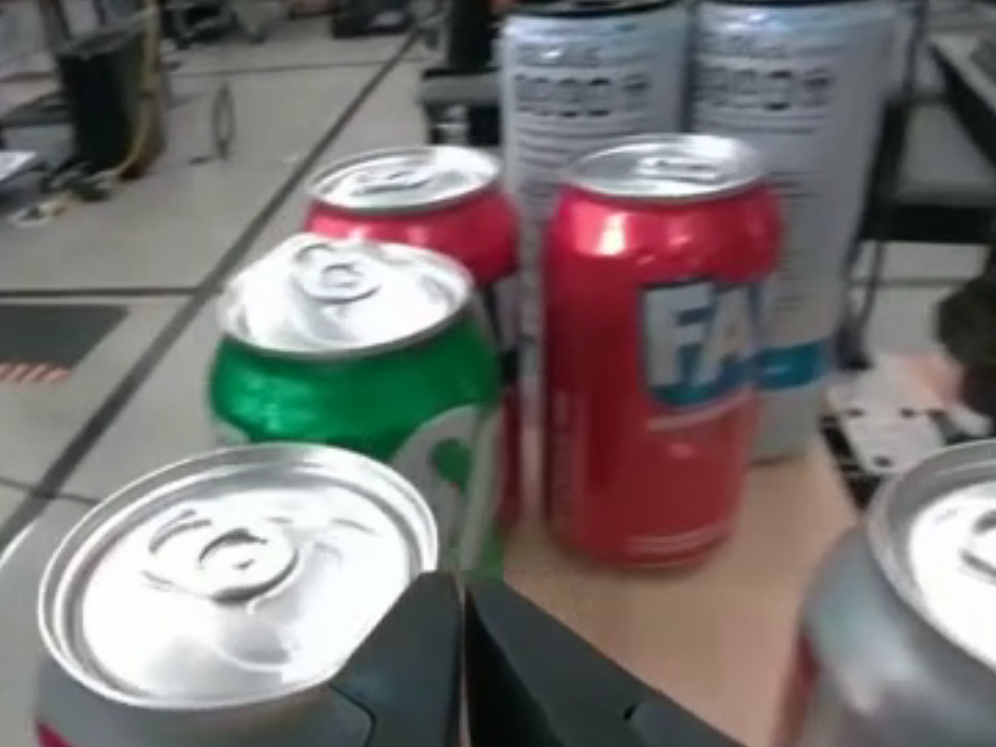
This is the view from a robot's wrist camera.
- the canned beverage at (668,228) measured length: 0.13 m.
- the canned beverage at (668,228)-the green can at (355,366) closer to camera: The green can.
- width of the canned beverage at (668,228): 0.06 m.
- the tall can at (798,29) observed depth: 0.25 m.
